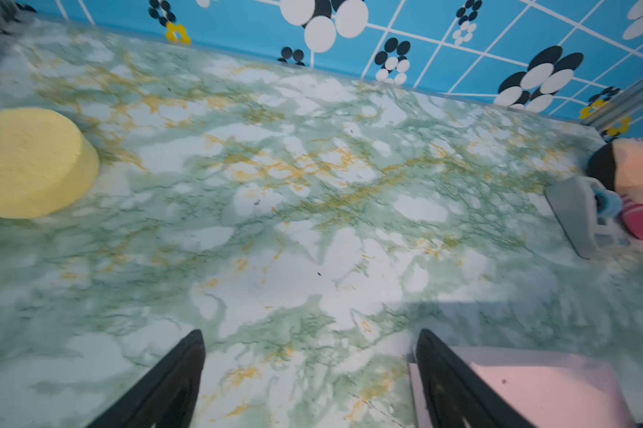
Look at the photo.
For alignment with the yellow sponge, what lateral step should the arm take? I need it in inches. Round it. Leave out the unit. Count right as positive.
Answer: -10
How far into the scene is the yellow sponge, counting from the camera? I need it in inches. Round it. Leave out the unit.
Answer: 9
